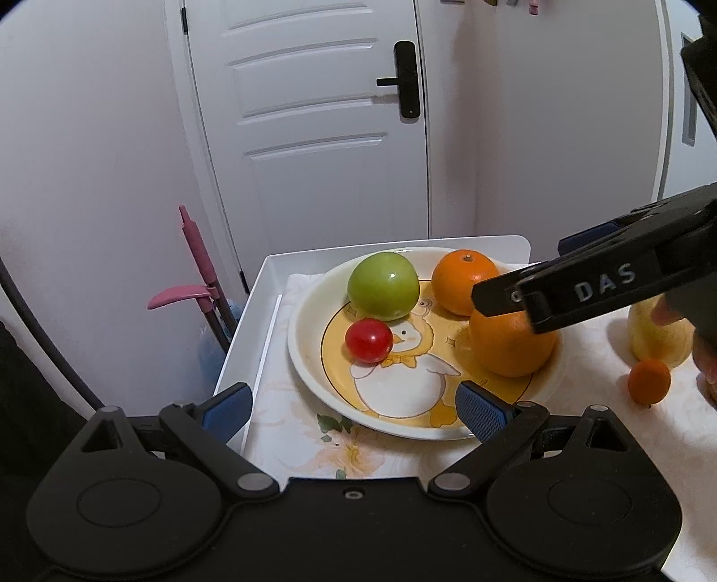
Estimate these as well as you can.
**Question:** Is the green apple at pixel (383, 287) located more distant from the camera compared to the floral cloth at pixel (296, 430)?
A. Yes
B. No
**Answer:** A

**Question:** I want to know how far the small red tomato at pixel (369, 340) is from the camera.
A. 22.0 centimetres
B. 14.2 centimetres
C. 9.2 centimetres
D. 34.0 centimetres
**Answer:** A

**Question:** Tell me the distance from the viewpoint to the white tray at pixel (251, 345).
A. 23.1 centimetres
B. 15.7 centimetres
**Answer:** A

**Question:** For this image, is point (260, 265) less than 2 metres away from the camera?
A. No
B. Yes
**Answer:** B

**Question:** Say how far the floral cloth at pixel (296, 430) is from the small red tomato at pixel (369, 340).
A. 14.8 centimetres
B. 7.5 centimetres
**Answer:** B

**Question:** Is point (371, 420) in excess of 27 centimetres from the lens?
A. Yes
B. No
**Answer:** B

